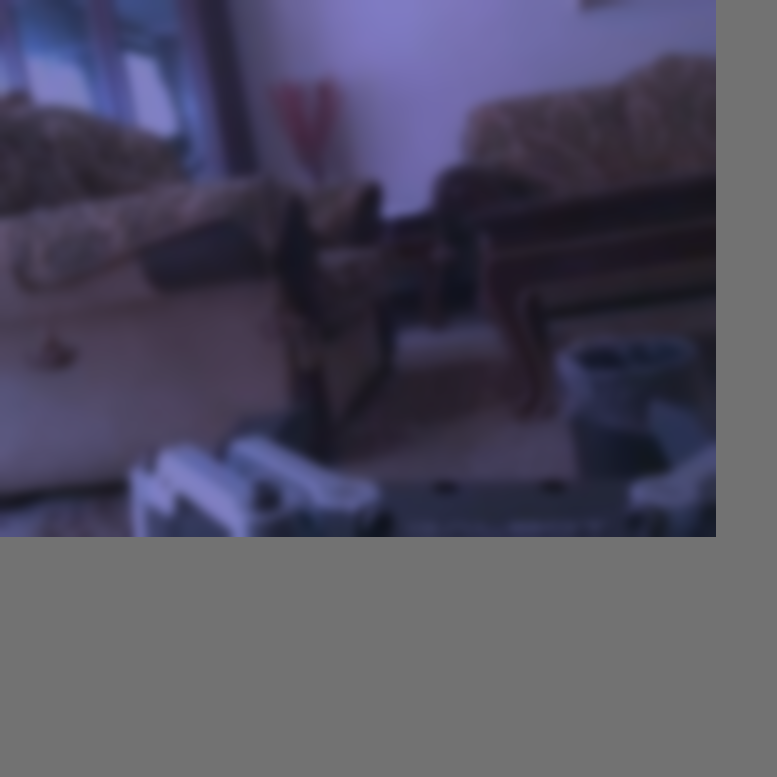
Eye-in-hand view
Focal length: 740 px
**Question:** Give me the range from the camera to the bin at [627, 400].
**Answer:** about 106 cm

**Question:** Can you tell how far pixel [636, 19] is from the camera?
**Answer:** about 344 cm

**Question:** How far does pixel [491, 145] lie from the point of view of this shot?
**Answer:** about 337 cm

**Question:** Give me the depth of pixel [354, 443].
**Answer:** about 183 cm

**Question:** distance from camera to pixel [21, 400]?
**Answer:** about 177 cm

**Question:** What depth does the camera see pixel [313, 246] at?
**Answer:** about 173 cm

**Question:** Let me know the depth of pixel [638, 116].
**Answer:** about 323 cm

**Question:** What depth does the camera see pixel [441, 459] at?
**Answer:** about 159 cm

